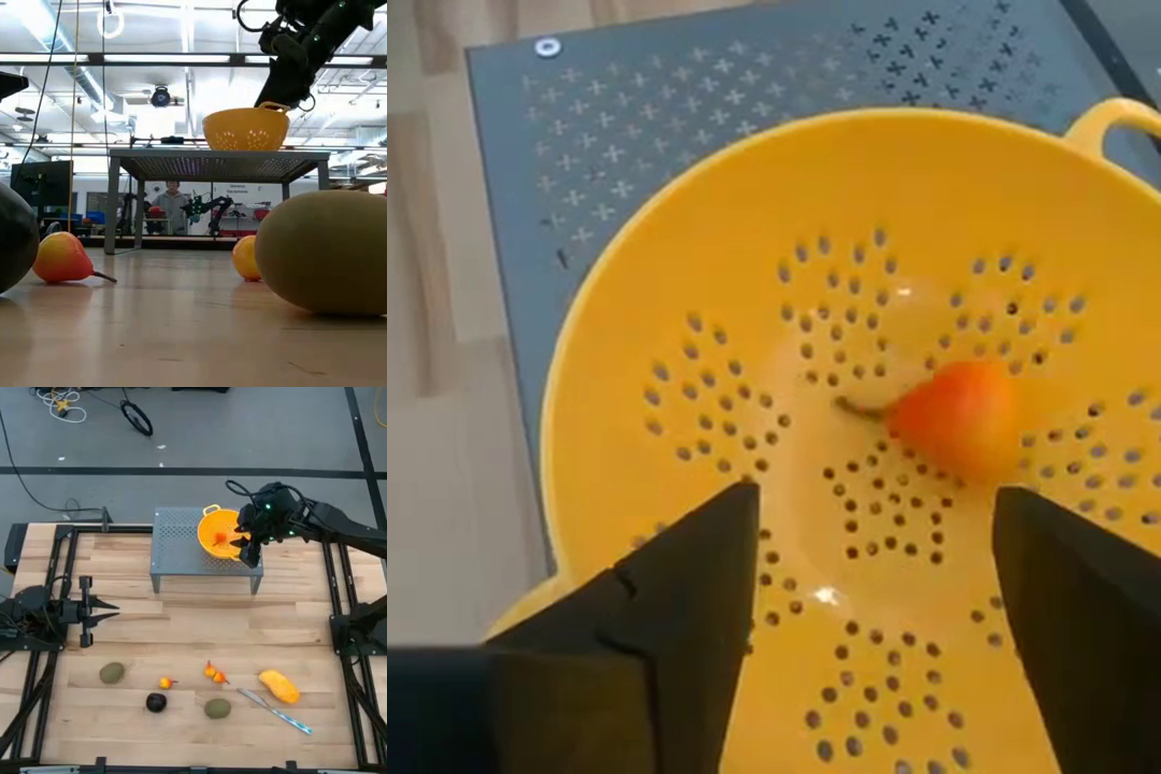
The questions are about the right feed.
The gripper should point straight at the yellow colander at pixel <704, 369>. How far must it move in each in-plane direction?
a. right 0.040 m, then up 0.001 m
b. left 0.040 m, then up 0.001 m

b

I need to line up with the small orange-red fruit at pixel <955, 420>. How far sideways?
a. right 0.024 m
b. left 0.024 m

a

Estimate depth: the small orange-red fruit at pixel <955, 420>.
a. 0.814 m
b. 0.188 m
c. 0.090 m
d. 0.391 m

b

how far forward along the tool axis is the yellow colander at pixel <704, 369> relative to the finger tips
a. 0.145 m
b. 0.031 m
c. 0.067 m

c

